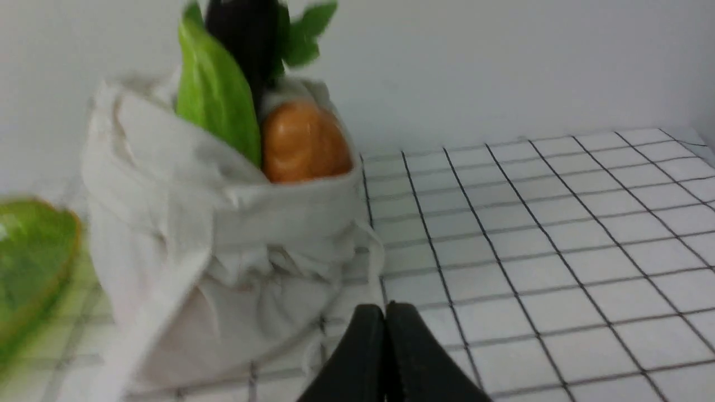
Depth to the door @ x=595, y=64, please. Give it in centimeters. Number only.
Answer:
not in frame
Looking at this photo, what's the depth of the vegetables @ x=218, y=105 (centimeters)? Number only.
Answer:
28.2
